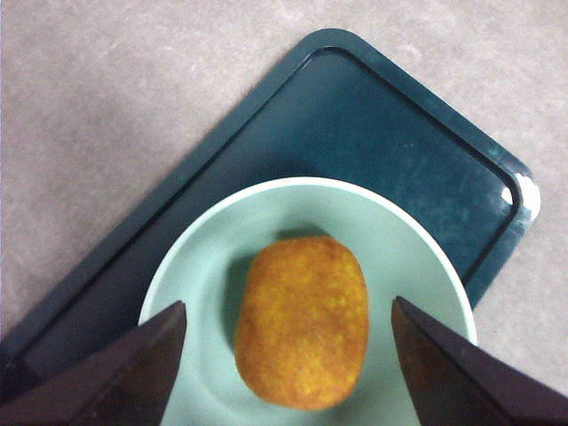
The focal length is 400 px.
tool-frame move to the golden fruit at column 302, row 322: 0.003 meters right; 0.023 meters down; 0.026 meters forward.
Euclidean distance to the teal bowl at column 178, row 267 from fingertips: 0.054 meters.
